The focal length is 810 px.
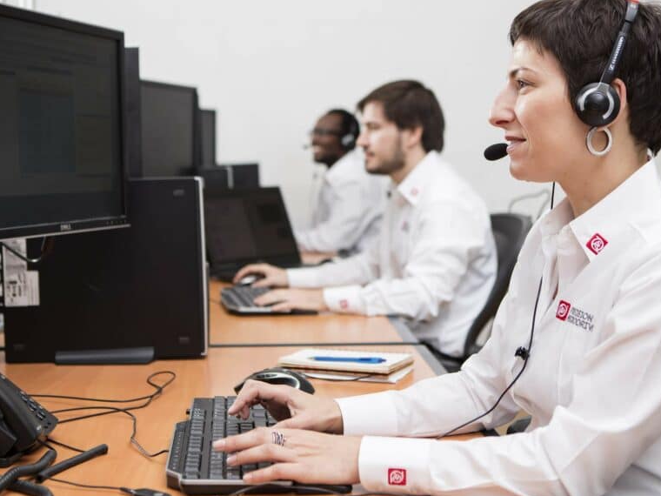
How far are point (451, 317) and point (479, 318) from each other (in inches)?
10.5

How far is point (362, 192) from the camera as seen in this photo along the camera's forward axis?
151 inches

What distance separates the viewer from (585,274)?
1112 millimetres

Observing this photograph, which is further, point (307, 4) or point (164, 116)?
point (307, 4)

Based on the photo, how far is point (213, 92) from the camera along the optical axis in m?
4.46

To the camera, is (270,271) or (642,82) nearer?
(642,82)

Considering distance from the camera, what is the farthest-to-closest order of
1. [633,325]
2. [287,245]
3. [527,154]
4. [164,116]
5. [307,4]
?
[307,4]
[287,245]
[164,116]
[527,154]
[633,325]

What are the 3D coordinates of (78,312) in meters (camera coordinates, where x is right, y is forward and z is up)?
(-0.47, 1.52, -0.12)

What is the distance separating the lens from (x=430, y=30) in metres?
4.42

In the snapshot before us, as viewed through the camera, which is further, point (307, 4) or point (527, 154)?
point (307, 4)

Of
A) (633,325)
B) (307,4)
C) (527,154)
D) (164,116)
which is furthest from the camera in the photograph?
(307,4)

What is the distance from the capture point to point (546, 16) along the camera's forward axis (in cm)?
112

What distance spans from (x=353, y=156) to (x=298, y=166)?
533mm

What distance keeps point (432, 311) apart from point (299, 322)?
1.52 feet

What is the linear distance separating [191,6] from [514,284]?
3.54 meters

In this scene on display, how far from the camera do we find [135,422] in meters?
1.19

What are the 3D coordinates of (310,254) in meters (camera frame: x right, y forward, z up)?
(-0.09, 3.58, -0.03)

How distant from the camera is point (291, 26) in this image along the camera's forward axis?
4446 millimetres

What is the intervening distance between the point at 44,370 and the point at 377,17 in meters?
3.42

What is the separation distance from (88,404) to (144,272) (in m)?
0.32

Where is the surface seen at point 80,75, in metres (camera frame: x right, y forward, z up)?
(-0.42, 1.36, 0.29)

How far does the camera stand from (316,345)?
174cm

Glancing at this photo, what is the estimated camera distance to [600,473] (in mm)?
933
